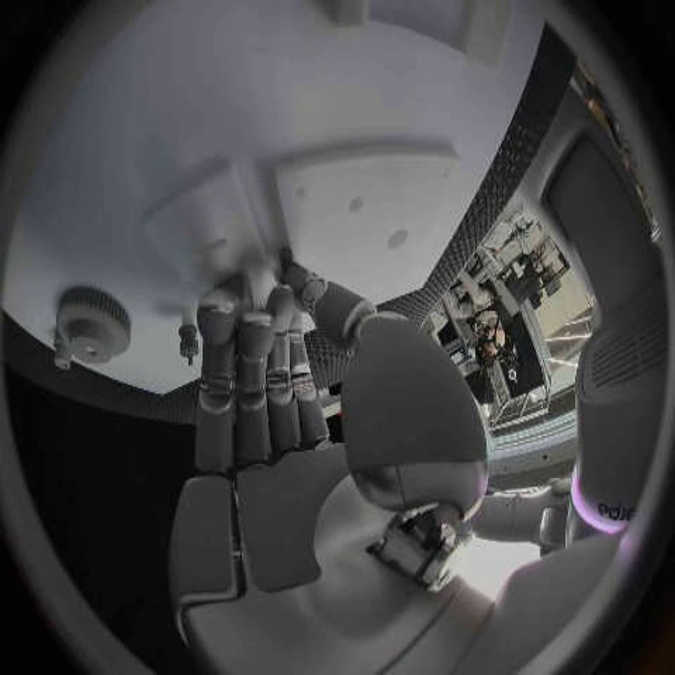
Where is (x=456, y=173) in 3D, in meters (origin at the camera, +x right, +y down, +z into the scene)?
(0.087, -0.091, 0.097)

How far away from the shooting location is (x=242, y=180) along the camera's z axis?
6.9 centimetres

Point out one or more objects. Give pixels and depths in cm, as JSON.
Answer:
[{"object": "raised block", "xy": [281, 211], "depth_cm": 8.8}]

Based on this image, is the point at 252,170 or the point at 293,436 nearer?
the point at 252,170

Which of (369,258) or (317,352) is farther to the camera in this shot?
(317,352)

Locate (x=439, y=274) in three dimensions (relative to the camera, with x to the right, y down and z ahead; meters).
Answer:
(0.152, -0.070, 0.240)

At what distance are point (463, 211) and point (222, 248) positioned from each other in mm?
189

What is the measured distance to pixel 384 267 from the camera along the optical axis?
0.163 metres

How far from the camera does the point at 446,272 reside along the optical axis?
9.48 inches

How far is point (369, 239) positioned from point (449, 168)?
0.069 m

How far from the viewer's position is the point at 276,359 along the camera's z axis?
0.355 feet

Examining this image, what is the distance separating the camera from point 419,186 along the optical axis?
0.098 metres

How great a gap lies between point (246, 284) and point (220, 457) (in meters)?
0.076

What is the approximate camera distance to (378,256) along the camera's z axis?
146 millimetres

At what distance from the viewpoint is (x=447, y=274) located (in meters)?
0.249

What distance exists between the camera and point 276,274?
121 millimetres

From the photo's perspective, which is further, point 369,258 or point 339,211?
point 369,258

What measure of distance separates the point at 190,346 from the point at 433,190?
185 millimetres
